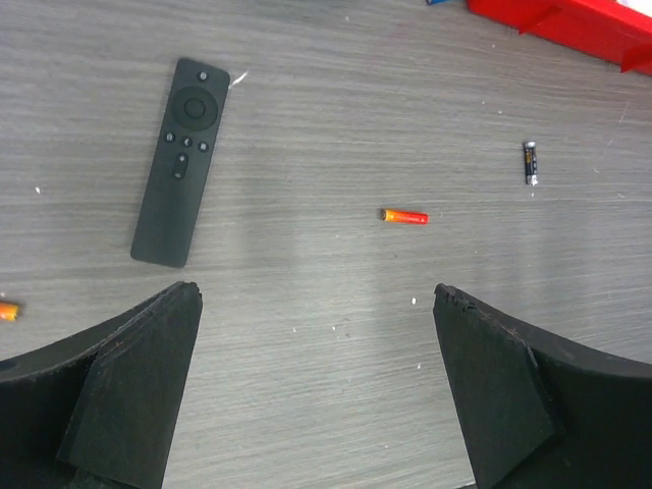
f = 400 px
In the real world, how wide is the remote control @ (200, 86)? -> 3.8 cm
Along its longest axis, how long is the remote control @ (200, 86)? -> 14.7 cm
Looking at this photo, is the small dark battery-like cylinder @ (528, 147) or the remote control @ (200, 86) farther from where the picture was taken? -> the small dark battery-like cylinder
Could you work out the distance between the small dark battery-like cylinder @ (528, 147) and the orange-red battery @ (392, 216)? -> 16.9 cm
